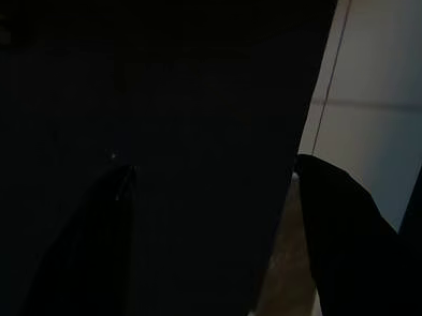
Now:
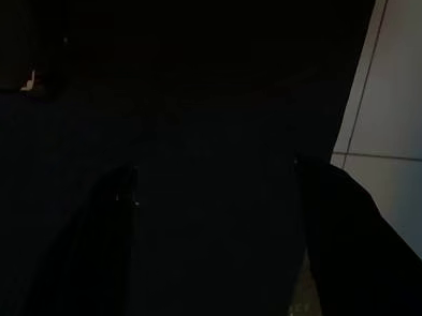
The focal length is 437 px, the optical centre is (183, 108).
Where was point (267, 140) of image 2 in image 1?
[244, 90]
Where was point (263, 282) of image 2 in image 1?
[243, 233]
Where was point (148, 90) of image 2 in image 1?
[119, 39]
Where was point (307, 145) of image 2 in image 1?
[284, 94]
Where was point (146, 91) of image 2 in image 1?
[117, 40]
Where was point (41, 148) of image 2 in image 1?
[10, 101]
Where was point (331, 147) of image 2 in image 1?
[308, 96]
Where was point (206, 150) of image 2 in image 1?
[181, 101]
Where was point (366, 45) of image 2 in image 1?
out of view
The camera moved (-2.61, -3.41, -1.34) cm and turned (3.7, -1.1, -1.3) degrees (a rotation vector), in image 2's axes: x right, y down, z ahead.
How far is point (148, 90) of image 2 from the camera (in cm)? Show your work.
Same point in image 1: (119, 39)
Lens distortion: small
Without the rotation = (119, 39) rotated by (-3.7, 1.1, 1.3) degrees = (129, 66)
Parallax in y = 66 - 90 = -24 px
Pixels from centre = 66 - 108 = -42 px
Depth = (focal length * move down - pixels from centre * move ahead) / parallax = (437 * (-3.41) - (-42) * (-1.34)) / (-24) = (-1490.17 - 56.28) / (-24) = -1546.45 / (-24) = 64.4 cm
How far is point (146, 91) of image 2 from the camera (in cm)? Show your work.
Same point in image 1: (117, 40)
Lens distortion: small
Without the rotation = (117, 40) rotated by (-3.7, 1.1, 1.3) degrees = (127, 67)
Parallax in y = 67 - 91 = -24 px
Pixels from centre = 67 - 108 = -41 px
Depth = (focal length * move down - pixels from centre * move ahead) / parallax = (437 * (-3.41) - (-41) * (-1.34)) / (-24) = (-1490.17 - 54.94) / (-24) = -1545.11 / (-24) = 64.4 cm
